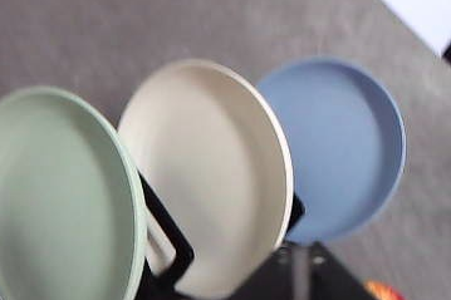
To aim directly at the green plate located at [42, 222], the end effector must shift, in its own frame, down.
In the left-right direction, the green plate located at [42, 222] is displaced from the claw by 7.5 inches left.
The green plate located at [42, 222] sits 16.5 inches from the camera.
